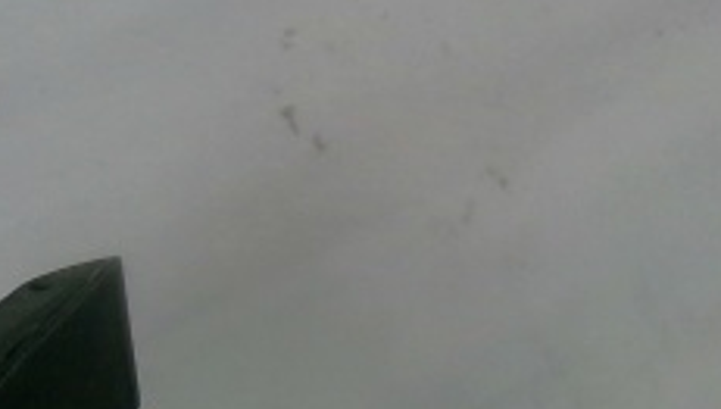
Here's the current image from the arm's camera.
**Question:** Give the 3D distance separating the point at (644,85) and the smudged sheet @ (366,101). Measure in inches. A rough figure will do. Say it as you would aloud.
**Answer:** three inches

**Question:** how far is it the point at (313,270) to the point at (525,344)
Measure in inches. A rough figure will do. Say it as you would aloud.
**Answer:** three inches

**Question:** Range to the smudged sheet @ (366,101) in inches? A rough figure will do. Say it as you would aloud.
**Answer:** seven inches

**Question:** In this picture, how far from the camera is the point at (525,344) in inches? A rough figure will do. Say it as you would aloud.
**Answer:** eight inches

